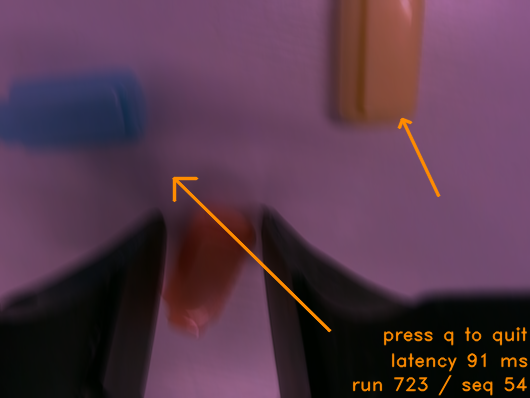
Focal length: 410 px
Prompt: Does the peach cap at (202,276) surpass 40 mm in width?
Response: No

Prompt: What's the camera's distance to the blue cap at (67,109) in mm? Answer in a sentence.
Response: I'd say 121 mm.

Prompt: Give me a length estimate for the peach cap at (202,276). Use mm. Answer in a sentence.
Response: It's 48 mm long.

